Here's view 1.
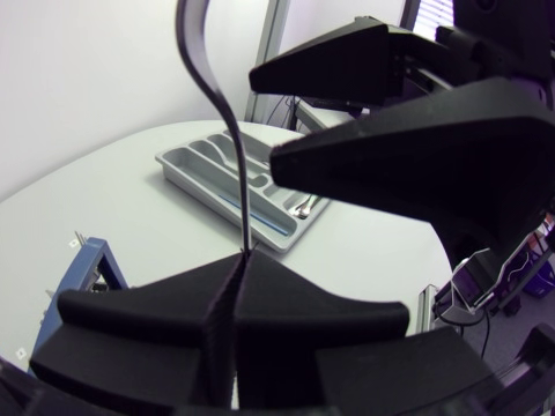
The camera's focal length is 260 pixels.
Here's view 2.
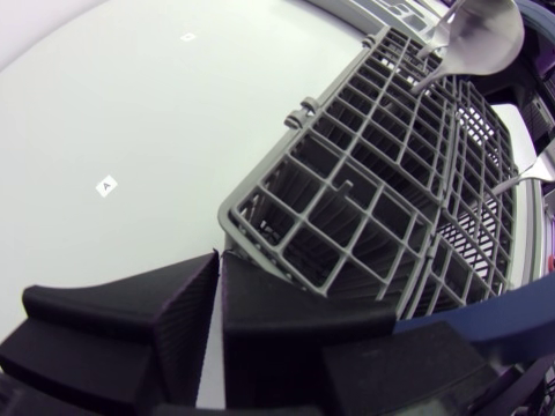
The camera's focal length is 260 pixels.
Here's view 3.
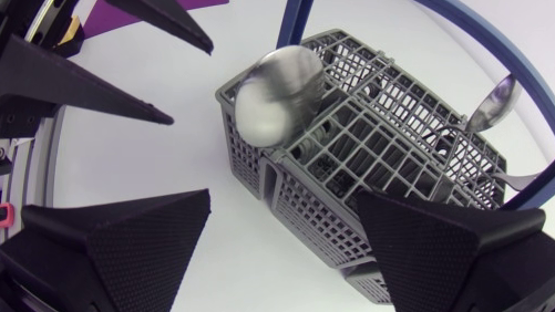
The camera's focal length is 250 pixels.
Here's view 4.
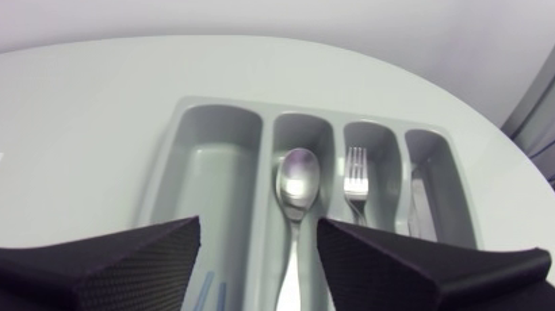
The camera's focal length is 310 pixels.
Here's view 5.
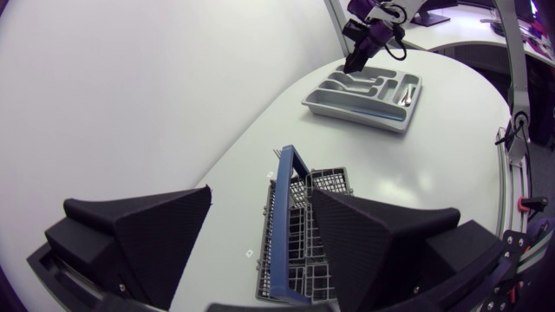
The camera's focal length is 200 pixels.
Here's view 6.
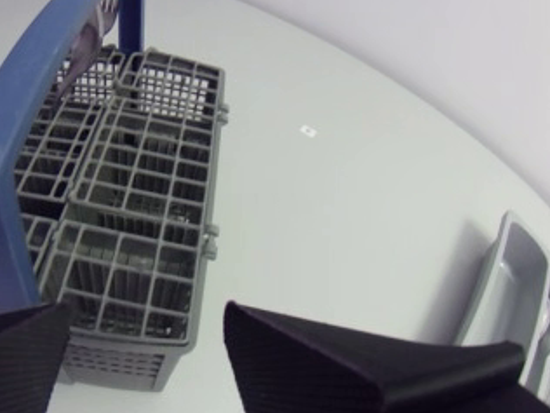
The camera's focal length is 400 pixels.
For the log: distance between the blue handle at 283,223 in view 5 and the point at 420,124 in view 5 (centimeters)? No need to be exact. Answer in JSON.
{"estimate_cm": 48}
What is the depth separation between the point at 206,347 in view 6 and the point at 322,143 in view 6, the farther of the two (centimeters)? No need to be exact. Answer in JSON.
{"estimate_cm": 19}
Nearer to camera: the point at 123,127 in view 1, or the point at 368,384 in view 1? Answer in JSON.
{"estimate": "point at 368,384 in view 1"}
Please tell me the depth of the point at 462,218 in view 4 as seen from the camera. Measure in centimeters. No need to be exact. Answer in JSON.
{"estimate_cm": 25}
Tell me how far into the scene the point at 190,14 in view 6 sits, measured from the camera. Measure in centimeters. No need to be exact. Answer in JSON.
{"estimate_cm": 60}
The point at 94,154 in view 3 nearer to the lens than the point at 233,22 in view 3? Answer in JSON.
{"estimate": true}
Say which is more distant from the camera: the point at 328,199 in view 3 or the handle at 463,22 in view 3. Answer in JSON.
{"estimate": "point at 328,199 in view 3"}
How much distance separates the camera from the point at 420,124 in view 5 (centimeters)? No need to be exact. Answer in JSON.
{"estimate_cm": 42}
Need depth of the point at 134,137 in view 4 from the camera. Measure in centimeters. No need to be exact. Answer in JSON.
{"estimate_cm": 32}
